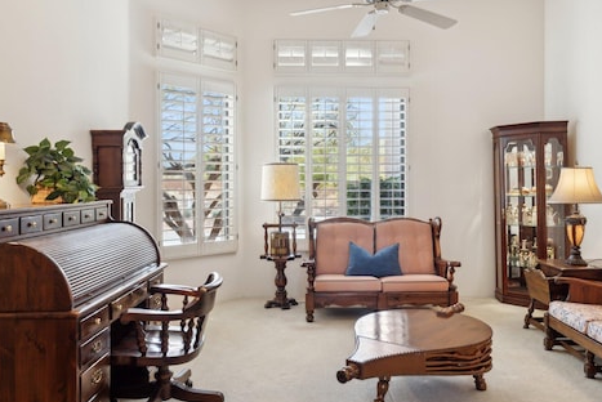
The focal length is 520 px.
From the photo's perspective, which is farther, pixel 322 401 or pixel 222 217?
pixel 222 217

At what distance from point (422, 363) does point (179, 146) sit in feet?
12.0

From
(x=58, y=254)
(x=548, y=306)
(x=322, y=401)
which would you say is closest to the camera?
(x=58, y=254)

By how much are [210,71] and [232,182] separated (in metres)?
1.32

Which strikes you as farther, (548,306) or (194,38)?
(194,38)

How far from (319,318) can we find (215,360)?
5.02ft

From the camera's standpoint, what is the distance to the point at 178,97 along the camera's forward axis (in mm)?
5736

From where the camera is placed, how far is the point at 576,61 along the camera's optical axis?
554cm

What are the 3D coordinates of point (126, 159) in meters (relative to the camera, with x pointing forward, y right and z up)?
(4.52, -1.49, 0.36)

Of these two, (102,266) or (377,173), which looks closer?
(102,266)

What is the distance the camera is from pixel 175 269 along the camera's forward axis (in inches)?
227

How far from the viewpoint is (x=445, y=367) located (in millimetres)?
3259

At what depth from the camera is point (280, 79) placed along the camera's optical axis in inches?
252

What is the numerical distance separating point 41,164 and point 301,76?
365 centimetres

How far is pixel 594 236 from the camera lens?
17.3 feet

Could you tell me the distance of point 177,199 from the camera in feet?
18.8

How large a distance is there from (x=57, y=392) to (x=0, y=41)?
2.16 m

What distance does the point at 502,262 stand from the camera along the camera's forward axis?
239 inches

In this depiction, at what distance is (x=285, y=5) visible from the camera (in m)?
6.38

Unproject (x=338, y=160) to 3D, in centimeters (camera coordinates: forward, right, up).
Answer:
(640, 47, 51)

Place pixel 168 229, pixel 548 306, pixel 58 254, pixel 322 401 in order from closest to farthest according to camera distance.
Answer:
1. pixel 58 254
2. pixel 322 401
3. pixel 548 306
4. pixel 168 229

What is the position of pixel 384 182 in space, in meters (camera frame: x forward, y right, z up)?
(6.43, 1.05, 0.24)

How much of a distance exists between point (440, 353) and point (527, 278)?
81.1 inches
